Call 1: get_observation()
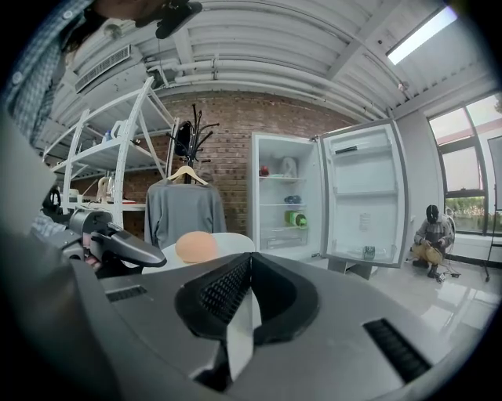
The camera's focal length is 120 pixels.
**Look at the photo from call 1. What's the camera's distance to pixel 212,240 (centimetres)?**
I'd say 15.9 centimetres.

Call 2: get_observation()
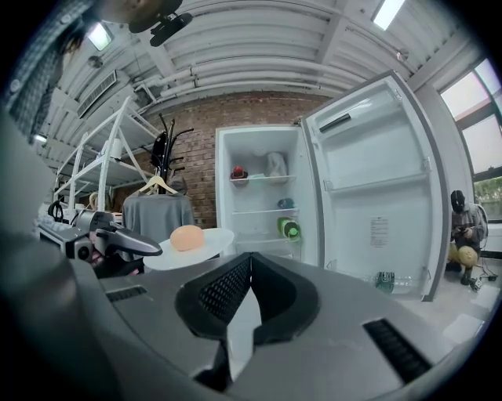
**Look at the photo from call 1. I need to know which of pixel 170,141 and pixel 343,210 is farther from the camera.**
Pixel 170,141 is further.

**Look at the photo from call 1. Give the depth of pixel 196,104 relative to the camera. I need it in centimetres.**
The depth is 122.6 centimetres.

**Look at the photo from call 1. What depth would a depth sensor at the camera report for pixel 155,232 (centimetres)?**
Approximately 58.5 centimetres.

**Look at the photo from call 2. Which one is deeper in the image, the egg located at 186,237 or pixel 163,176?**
Farther: pixel 163,176

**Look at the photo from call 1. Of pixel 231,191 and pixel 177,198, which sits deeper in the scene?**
Pixel 231,191 is the farther one.

